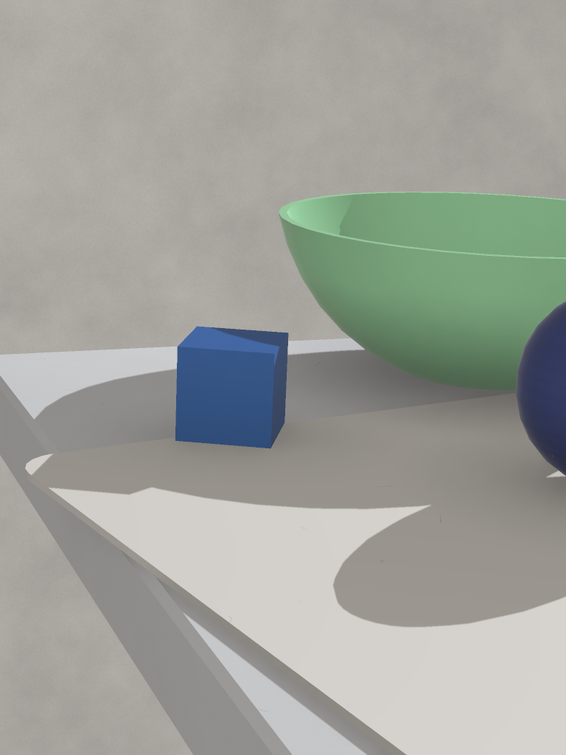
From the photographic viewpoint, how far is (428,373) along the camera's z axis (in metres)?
0.519

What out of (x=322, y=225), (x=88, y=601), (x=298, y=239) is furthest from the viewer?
(x=88, y=601)

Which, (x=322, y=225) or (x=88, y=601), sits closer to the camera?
(x=322, y=225)

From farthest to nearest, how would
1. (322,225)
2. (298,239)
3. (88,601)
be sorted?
(88,601) → (322,225) → (298,239)

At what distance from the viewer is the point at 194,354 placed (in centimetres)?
44.1

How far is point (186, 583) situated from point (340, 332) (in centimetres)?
52.6

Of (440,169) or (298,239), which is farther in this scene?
(440,169)

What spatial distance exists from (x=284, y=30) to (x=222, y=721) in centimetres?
56.3

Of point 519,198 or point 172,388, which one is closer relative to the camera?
point 172,388

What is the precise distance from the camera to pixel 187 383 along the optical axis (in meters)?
0.444

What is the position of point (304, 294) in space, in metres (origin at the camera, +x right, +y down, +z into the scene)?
(0.012, -0.047, 0.845)

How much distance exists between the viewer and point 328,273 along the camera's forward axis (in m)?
0.506

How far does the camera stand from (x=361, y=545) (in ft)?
1.210

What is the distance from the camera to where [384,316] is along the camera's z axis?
0.498 metres

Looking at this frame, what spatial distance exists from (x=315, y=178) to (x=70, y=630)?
11.33 inches

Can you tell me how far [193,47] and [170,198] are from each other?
0.080 metres

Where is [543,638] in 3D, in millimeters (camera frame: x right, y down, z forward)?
(55, 56, 319)

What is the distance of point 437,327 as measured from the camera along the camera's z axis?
1.607 ft

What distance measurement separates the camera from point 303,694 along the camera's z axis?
294mm

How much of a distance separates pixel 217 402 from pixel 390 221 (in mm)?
190

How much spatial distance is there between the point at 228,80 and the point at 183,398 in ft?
1.280

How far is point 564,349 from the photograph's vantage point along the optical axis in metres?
0.398

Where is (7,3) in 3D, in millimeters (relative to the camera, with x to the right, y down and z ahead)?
(-137, -187, 748)
